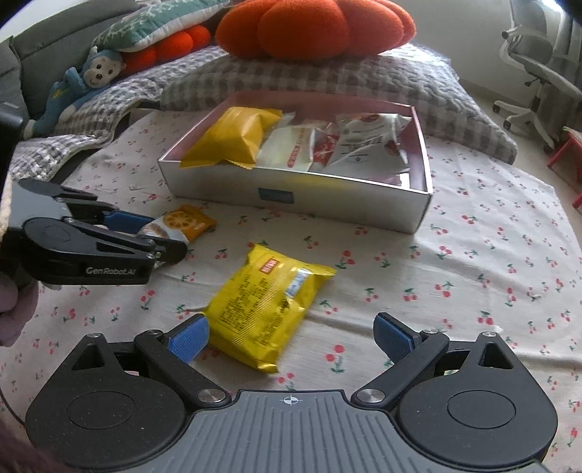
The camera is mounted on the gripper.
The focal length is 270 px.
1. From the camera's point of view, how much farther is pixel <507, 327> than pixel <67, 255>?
0.061m
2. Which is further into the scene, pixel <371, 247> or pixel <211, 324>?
pixel <371, 247>
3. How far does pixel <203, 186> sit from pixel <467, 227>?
0.265m
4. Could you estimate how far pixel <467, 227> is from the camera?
0.228m
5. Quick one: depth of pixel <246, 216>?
0.246m
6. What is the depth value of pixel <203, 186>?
0.250m
